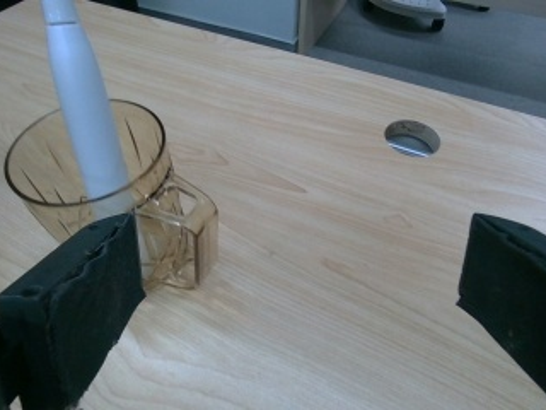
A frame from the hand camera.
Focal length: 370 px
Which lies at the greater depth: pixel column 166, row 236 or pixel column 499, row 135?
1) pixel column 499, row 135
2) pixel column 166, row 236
1

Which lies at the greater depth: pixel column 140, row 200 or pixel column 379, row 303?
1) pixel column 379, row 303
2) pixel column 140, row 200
1

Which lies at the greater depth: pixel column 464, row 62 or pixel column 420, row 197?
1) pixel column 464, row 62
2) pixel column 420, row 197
1

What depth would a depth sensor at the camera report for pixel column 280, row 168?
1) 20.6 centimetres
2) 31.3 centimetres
2

